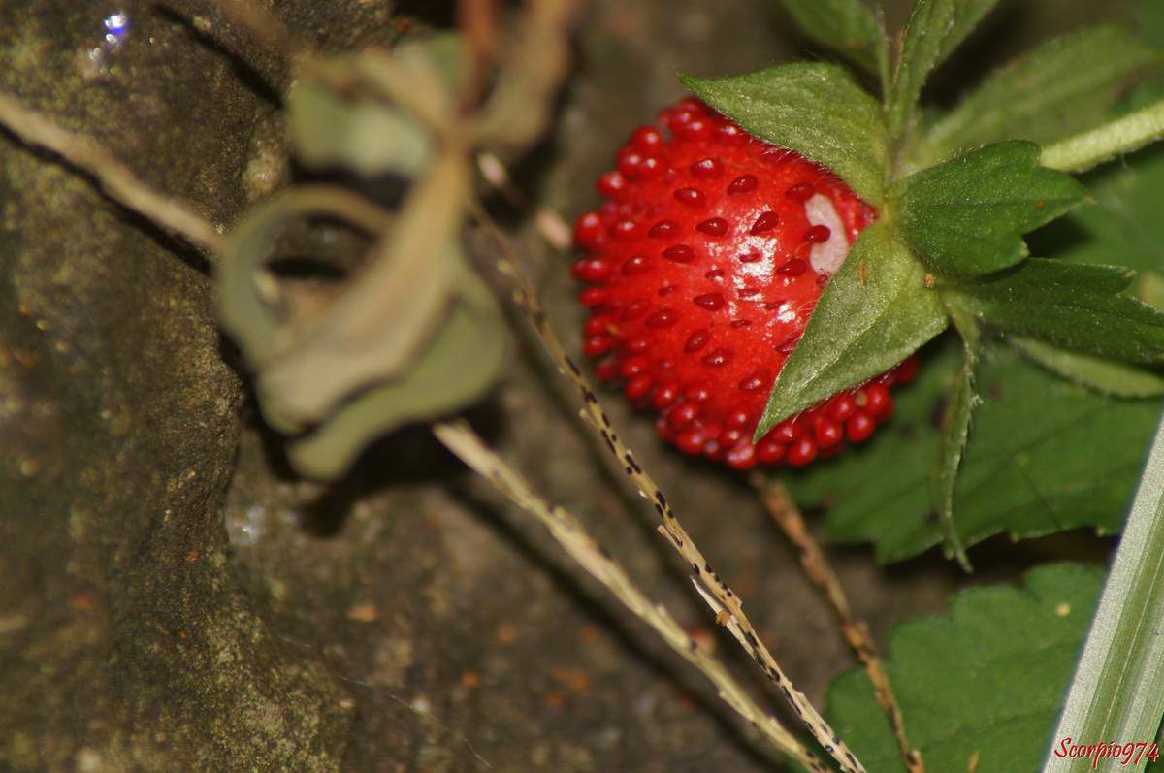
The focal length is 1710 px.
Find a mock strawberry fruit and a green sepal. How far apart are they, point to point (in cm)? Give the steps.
Mock strawberry fruit: at (721, 284), depth ~ 5.6 cm
Green sepal: at (857, 326), depth ~ 5.4 cm
Difference across the image ~ 0.4 cm
Depth difference = 5.6 - 5.4 = 0.2 cm
Total distance = sqrt(difference across the image**2 + depth difference**2) = sqrt(0.4**2 + 0.2**2) = 0.4 cm
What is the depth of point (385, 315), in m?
0.046
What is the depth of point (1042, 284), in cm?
5.6
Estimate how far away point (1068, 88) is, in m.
0.063
